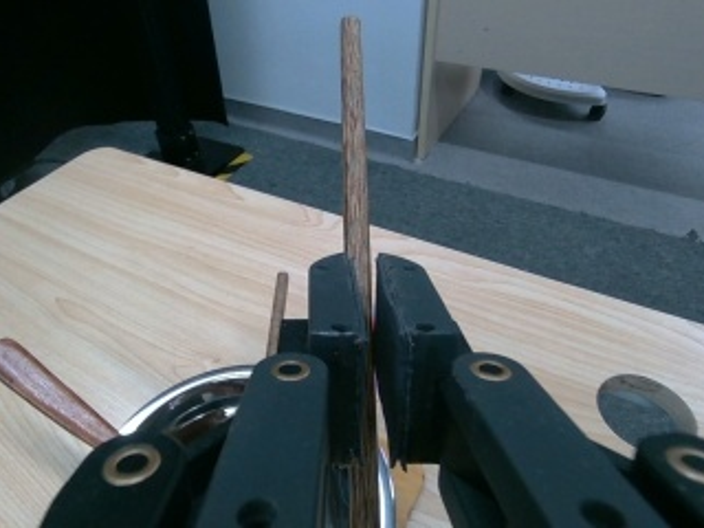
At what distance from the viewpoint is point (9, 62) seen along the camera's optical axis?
1150 mm

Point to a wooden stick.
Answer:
(357,144)

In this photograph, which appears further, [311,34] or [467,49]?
[311,34]

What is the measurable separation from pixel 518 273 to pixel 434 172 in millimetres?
1200

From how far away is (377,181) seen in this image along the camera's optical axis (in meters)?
1.494

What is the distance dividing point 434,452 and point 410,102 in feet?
4.860

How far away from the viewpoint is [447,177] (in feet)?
4.906

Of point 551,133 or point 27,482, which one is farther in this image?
point 551,133

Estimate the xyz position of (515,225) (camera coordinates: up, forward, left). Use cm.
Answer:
(10.4, 132.3, -44.1)

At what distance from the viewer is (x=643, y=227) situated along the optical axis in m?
1.306

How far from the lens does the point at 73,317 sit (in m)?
0.336

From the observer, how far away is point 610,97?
1820 mm

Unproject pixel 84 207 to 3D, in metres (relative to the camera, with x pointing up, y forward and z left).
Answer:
(0.053, 0.431, 0.251)

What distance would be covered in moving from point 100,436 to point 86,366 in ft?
0.378

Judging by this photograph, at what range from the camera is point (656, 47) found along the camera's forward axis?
111.0cm

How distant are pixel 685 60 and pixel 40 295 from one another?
4.335ft

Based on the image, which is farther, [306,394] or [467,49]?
[467,49]

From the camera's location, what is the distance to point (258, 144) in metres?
1.675
